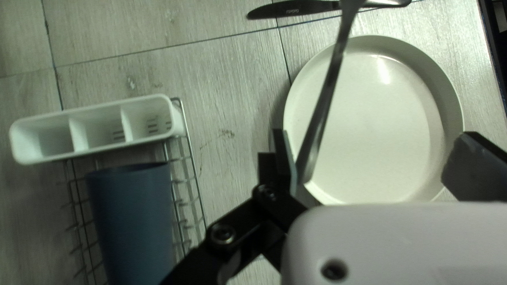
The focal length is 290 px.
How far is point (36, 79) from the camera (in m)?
0.375
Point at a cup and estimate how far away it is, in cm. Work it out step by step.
Pixel: (129, 221)
Edge pixels: (95, 228), (171, 222)
Span in pixels = sqrt((171 - 95)^2 + (228 - 222)^2) = 76 px
True span: about 7.8 cm
Depth = focal length * true span / span in pixels = 290 * 7.8 / 76 = 29.8 cm
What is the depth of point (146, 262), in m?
0.301
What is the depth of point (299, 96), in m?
0.397
